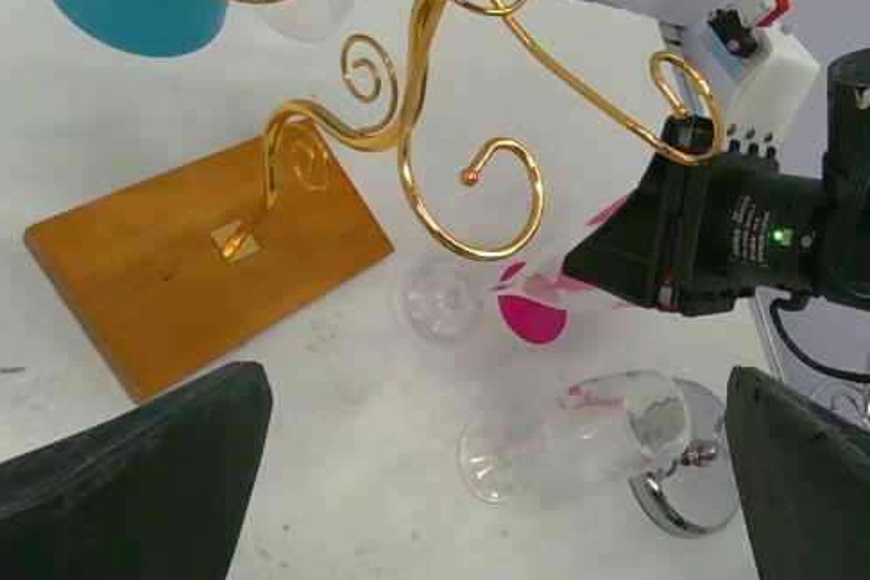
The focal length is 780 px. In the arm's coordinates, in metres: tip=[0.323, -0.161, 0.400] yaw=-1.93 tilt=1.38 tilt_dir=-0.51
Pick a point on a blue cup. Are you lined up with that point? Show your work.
Blue cup: at (127, 2)
Going straight down, the gripper lands at: (93, 554)
Error right in the image ~ -0.071 m (measured parallel to the ground, though from here the point appears right of the landing spot)
Error up in the image ~ 0.197 m
Image right, in the arm's axes = (cos(yaw), sin(yaw)) = (cos(-1.93), sin(-1.93)) = (-0.352, -0.936)
Image up, in the arm's axes = (-sin(yaw), cos(yaw)) = (0.936, -0.352)
Move = error right * image right + error up * image up = -0.071 * (-0.352, -0.936) + 0.197 * (0.936, -0.352) = (0.209, -0.003) m
Goal = tip + move = (0.323, -0.161) + (0.209, -0.003) = (0.532, -0.164) m
Length of the move = sqrt(0.209**2 + (-0.003)**2) = 0.209 m
Lined up (within 0.02 m)? 0.209 >= 0.02, so no
